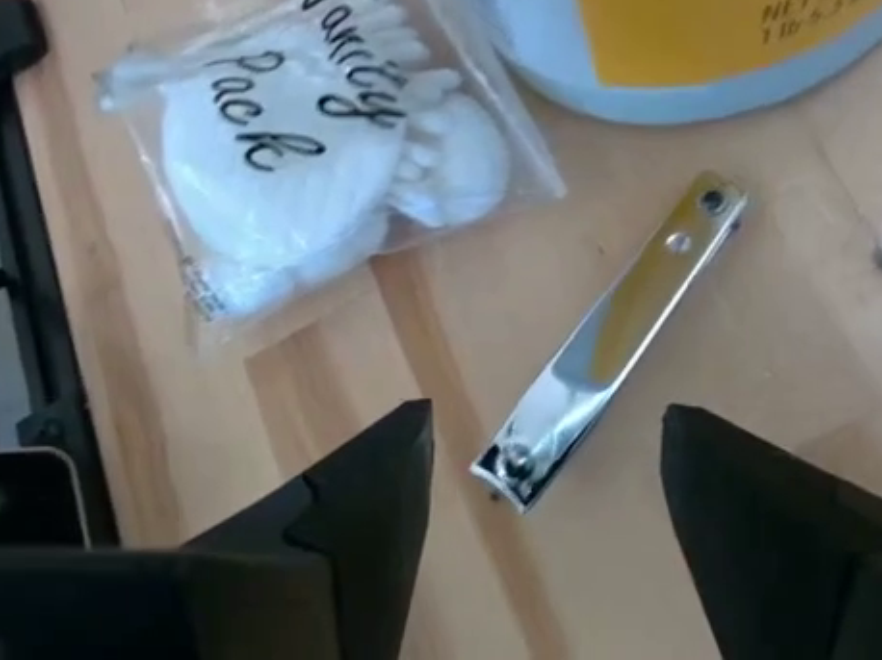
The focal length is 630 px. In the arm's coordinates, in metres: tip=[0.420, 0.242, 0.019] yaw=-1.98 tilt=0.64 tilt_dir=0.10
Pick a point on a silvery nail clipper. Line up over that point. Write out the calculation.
Silvery nail clipper: pixel (613, 368)
Spot straight below the gripper: (571, 424)
Error right in the image ≈ 0.008 m
Error up in the image ≈ 0.011 m
Image right, in the arm's axes = (cos(yaw), sin(yaw)) = (cos(-1.98), sin(-1.98)) = (-0.398, -0.917)
Image up, in the arm's axes = (-sin(yaw), cos(yaw)) = (0.917, -0.398)
Move = error right × image right + error up × image up = 0.008 × (-0.398, -0.917) + 0.011 × (0.917, -0.398) = (0.007, -0.012) m
Target = tip + move = (0.420, 0.242) + (0.007, -0.012) = (0.427, 0.230) m
Length of the move = √(0.007² + (-0.012)²) = 0.014 m
Lined up already (within 0.02 m)? 0.014 < 0.02, so yes
